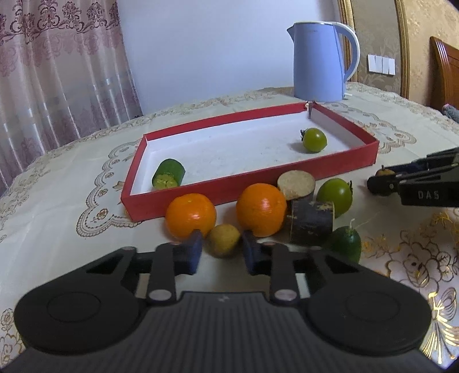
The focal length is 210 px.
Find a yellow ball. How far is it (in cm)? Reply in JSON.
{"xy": [223, 237], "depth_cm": 15.6}
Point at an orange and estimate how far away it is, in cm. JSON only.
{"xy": [262, 205], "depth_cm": 16.0}
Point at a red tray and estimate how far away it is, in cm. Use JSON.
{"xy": [251, 149], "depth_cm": 31.1}
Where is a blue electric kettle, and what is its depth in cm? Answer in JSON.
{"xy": [321, 78], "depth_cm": 48.3}
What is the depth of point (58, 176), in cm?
36.5
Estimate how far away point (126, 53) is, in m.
1.058
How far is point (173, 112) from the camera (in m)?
0.568
